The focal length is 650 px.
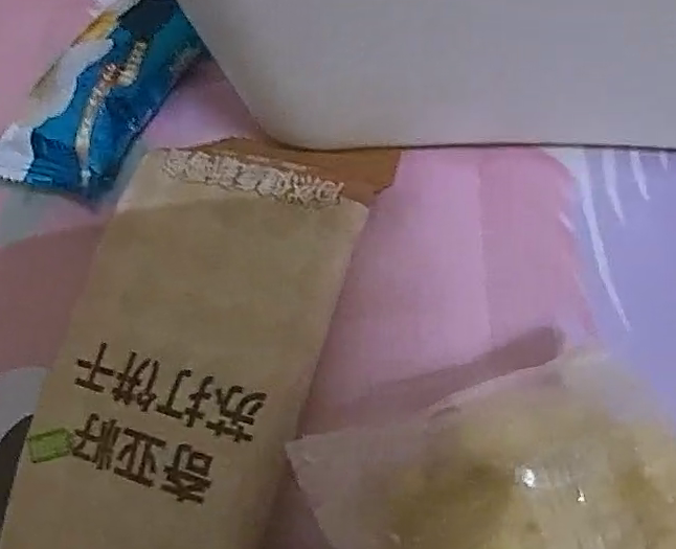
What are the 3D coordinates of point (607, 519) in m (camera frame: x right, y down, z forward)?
(0.041, 0.037, 0.087)

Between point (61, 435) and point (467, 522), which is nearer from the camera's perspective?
point (467, 522)

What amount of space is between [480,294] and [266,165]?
0.181 feet

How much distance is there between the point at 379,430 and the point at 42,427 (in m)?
0.075

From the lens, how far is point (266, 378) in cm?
12.4

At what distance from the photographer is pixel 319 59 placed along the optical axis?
116 mm

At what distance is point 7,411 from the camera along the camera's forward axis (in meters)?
0.148

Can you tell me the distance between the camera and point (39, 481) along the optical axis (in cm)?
12.3

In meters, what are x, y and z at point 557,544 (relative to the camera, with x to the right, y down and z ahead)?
(0.032, 0.040, 0.086)

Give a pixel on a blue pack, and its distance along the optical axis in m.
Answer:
(109, 103), 0.151 m

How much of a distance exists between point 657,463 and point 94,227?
14.3 cm

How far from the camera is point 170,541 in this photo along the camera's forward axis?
0.114 metres

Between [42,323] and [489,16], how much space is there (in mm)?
125

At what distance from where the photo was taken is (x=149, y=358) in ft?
0.423

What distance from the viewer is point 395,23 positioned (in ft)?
0.345

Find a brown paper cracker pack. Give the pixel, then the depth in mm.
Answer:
(183, 414), 123 mm

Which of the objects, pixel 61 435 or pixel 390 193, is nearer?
pixel 61 435

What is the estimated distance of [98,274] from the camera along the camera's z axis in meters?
0.139
